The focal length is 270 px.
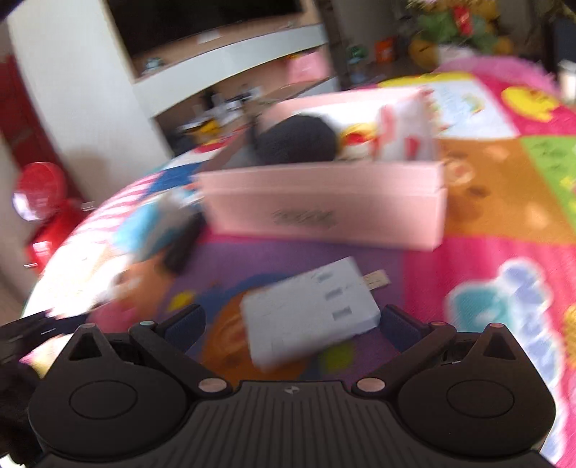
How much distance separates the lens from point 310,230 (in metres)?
0.204

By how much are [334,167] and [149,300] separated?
19.3 cm

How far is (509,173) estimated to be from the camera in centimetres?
21.4

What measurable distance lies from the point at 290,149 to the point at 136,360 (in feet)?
0.691

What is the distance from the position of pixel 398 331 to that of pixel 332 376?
5.4 cm

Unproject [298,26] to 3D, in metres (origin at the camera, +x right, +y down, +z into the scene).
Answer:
(0.050, -1.654, 1.555)

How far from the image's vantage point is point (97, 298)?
0.244 m

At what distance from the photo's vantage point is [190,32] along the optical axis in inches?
42.42

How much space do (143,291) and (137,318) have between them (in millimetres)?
31

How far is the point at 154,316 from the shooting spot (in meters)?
0.201

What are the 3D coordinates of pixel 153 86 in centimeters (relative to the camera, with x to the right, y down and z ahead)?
(-63.6, -72.3, 96.7)

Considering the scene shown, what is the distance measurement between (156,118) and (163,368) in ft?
4.920

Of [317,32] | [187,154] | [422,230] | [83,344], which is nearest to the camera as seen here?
[83,344]

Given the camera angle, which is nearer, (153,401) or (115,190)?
(153,401)

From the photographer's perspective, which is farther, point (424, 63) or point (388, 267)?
point (424, 63)

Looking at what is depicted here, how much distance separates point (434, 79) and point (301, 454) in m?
0.567

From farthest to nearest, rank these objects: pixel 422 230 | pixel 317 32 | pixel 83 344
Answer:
pixel 317 32, pixel 422 230, pixel 83 344

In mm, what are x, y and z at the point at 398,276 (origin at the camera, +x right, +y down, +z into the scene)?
(71, 22, 167)

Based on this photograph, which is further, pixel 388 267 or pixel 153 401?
pixel 388 267

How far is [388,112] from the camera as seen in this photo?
0.870 ft

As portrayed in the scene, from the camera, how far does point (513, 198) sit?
189mm

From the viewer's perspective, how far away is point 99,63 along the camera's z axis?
716 millimetres

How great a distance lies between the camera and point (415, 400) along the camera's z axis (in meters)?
0.048
